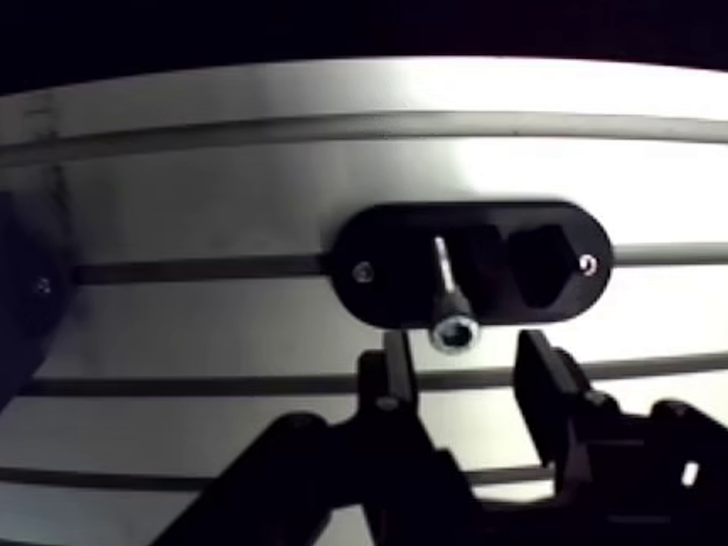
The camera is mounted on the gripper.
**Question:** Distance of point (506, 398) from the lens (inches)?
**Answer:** 10.2

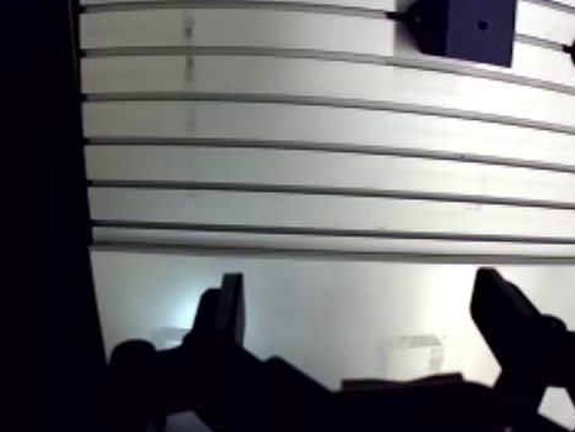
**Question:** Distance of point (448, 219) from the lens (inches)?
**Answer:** 21.7

